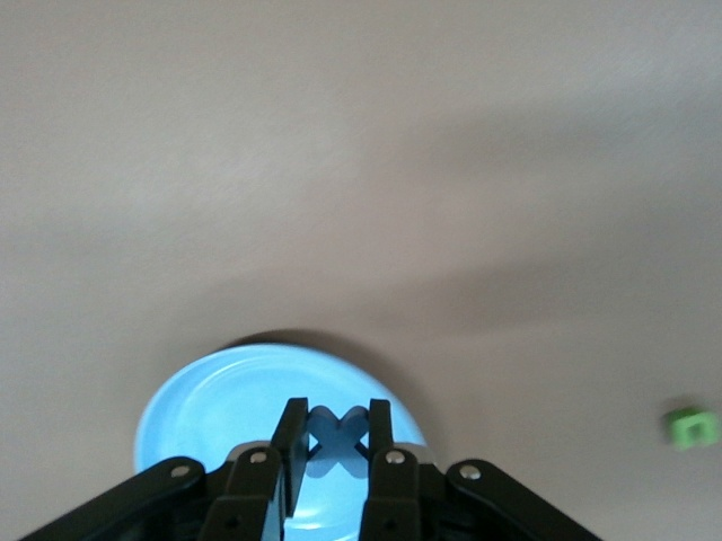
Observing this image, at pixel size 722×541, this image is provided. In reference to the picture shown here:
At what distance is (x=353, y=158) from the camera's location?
0.841 ft

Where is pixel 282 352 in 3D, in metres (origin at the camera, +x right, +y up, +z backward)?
(-0.049, -0.046, -0.262)

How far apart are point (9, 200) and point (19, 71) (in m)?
0.079

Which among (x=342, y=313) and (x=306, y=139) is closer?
(x=306, y=139)

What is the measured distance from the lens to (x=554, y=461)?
298 millimetres

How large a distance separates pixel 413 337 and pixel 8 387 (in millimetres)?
297

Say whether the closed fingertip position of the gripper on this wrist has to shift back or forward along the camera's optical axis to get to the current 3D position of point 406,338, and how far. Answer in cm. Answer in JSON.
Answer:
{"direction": "forward", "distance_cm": 11.9}

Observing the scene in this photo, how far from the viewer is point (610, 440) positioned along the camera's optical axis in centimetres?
29.1

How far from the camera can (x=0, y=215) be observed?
282mm

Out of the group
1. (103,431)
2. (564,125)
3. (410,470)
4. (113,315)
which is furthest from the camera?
(103,431)

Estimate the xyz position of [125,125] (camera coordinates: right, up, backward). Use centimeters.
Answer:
(-14.4, 9.0, -26.1)

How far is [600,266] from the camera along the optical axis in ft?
0.858

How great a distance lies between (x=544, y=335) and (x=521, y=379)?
0.108 ft

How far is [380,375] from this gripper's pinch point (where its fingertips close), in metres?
0.128

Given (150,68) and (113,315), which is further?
(113,315)

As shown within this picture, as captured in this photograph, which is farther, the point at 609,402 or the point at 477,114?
the point at 609,402

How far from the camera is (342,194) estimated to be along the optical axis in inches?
10.33

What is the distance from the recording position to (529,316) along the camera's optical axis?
0.273 m

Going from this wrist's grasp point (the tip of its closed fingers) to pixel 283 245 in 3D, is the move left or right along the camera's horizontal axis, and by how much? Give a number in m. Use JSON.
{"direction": "left", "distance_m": 0.040}

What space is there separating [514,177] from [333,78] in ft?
0.387

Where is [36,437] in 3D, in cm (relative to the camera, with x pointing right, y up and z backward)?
(-24.8, -12.3, -32.7)

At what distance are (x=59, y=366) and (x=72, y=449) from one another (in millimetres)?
68

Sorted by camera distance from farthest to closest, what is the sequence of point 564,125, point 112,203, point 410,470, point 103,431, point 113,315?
point 103,431 > point 113,315 > point 112,203 > point 564,125 > point 410,470

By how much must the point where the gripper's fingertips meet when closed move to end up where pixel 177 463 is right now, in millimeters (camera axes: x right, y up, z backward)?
(-37, 14, 54)

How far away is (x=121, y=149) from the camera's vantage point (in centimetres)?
26.5

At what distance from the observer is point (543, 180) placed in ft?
0.825

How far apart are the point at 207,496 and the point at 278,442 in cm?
2.5
